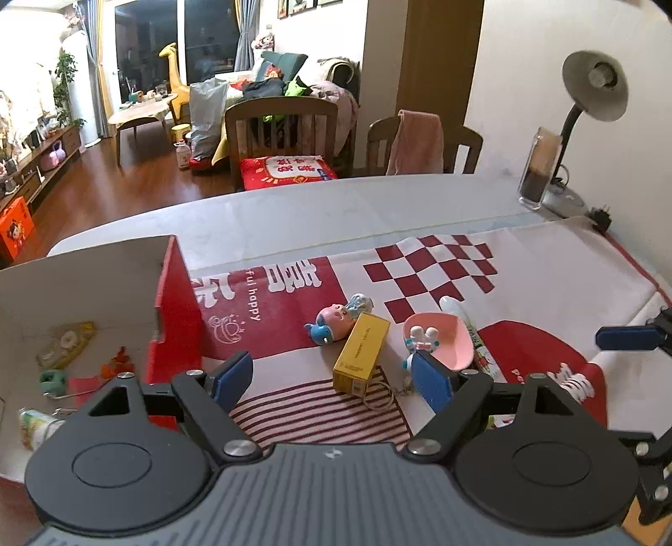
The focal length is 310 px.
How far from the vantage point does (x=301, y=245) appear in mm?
415

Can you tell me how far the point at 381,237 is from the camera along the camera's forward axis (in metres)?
0.441

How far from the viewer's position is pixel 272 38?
3328 millimetres

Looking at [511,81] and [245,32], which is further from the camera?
[245,32]

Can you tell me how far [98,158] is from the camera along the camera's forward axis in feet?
8.781

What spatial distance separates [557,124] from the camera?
688mm

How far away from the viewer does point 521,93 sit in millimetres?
776

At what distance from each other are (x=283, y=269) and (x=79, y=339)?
0.261 metres

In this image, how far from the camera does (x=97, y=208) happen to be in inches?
74.08

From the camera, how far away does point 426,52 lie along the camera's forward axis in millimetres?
1705

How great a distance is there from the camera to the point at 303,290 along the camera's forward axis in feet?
1.159

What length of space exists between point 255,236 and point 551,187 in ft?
2.235

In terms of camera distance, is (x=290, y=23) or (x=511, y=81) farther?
(x=290, y=23)

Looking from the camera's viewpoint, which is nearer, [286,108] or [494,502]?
[494,502]

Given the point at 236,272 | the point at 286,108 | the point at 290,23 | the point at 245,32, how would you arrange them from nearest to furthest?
the point at 236,272
the point at 286,108
the point at 290,23
the point at 245,32

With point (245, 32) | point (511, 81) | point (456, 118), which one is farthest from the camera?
point (245, 32)

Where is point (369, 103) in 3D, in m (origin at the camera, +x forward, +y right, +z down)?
(1.864, 0.251, -1.192)

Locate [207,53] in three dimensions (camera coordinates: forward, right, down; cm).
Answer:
(331.4, -175.4, -318.7)

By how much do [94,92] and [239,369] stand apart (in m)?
4.830

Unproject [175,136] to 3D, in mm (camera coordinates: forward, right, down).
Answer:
(2704, -1607, -1487)

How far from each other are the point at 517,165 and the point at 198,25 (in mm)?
4462

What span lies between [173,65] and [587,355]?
4.790 m

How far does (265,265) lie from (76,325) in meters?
0.248
